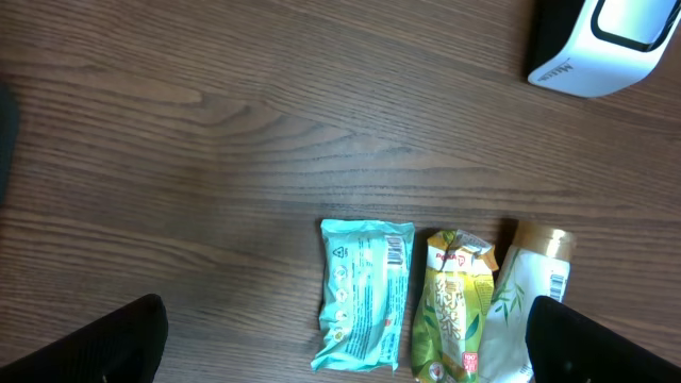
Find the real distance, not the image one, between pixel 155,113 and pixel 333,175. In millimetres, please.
~154 millimetres
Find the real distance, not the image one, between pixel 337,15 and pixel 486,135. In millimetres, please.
~177 millimetres
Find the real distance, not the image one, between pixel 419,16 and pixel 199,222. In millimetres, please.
~268 millimetres
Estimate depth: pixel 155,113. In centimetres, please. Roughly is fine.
~28 centimetres
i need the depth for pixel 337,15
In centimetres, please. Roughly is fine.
~30 centimetres
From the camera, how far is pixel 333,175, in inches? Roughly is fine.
~12 inches
